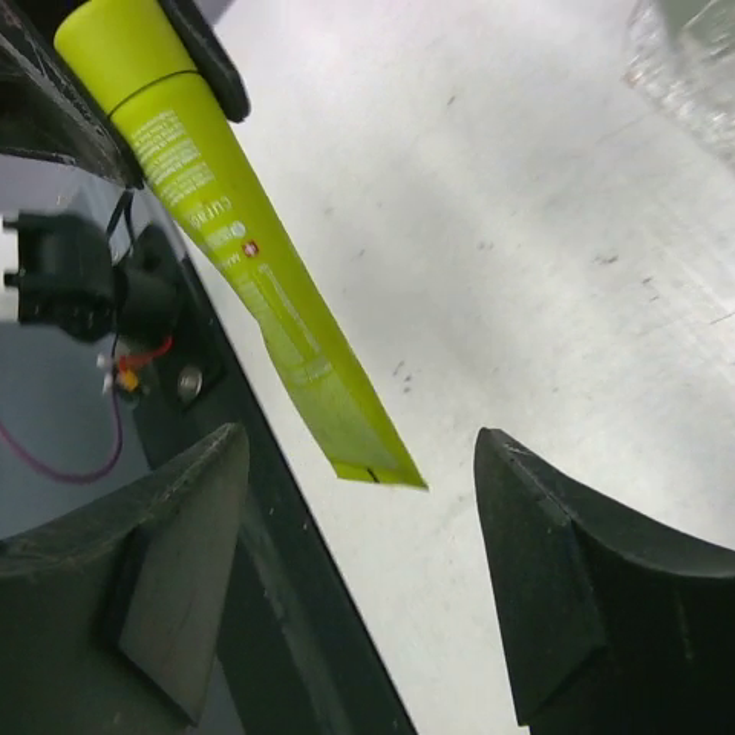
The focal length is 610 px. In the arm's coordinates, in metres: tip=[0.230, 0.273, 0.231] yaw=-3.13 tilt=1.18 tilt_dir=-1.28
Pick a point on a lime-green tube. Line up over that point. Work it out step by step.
Lime-green tube: pixel (120, 45)
Going straight down, the gripper lands at: (406, 448)
Gap right in the image ~ -0.031 m
Gap up in the image ~ 0.089 m
Image right, in the arm's axes = (cos(yaw), sin(yaw)) = (cos(-3.13), sin(-3.13)) = (-1.000, -0.012)
Image up, in the arm's axes = (-sin(yaw), cos(yaw)) = (0.012, -1.000)
Move = gap right * image right + gap up * image up = -0.031 * (-1.000, -0.012) + 0.089 * (0.012, -1.000) = (0.032, -0.089) m
New position = tip + move = (0.230, 0.273) + (0.032, -0.089) = (0.262, 0.184) m
Distance to move = sqrt(0.032**2 + (-0.089)**2) = 0.095 m
Lined up already (within 0.02 m)? 0.095 >= 0.02, so no
